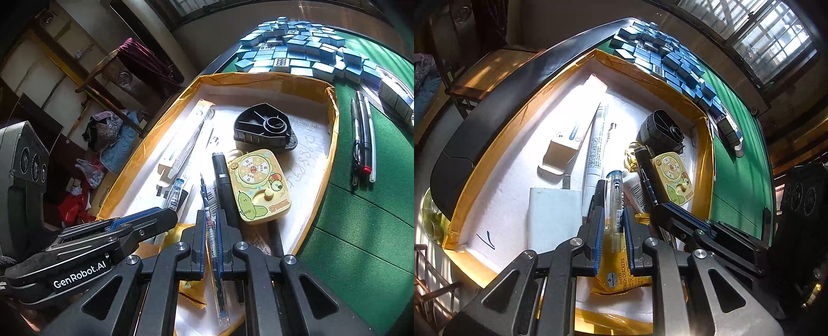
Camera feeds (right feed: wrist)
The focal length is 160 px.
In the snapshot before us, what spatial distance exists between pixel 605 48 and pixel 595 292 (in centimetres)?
43.5

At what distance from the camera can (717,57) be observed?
89.4 centimetres

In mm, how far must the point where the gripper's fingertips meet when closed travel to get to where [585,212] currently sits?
25

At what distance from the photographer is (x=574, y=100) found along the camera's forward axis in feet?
0.636

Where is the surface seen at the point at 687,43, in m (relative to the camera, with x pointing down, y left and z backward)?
(-1.069, -0.620, -0.915)

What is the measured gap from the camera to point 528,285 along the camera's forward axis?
0.048m

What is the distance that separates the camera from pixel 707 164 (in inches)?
7.77

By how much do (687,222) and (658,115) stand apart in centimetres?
14.7

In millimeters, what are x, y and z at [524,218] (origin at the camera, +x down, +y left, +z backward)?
(45, 85, -129)

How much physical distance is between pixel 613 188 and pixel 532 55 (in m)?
0.814

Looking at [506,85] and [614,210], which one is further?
[506,85]

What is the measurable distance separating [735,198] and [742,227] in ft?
0.241

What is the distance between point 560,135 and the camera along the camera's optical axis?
15.1 centimetres

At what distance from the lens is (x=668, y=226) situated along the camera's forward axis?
123mm

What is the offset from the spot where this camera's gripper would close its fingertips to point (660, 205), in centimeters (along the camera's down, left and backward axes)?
(-0.4, -4.1, -0.3)

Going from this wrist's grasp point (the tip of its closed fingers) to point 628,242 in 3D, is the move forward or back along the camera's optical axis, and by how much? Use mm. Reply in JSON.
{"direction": "back", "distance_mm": 46}

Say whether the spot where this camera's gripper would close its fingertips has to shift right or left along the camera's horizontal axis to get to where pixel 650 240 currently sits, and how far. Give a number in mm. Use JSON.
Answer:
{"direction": "right", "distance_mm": 20}

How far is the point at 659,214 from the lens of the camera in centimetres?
13.3

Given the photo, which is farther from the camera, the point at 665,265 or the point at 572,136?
the point at 572,136

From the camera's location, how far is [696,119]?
0.794 ft

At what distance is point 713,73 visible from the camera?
1.762 ft

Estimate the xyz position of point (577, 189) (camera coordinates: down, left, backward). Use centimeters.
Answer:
(1.9, 3.6, -15.7)

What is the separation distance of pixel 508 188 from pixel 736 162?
1.518 ft

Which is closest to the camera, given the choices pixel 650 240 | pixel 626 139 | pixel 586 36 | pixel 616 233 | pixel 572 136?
pixel 650 240

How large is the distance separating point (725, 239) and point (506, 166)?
228 millimetres

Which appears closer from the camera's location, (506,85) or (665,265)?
(665,265)

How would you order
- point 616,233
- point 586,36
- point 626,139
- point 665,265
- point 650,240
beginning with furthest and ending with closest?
point 586,36 > point 626,139 > point 616,233 > point 650,240 > point 665,265
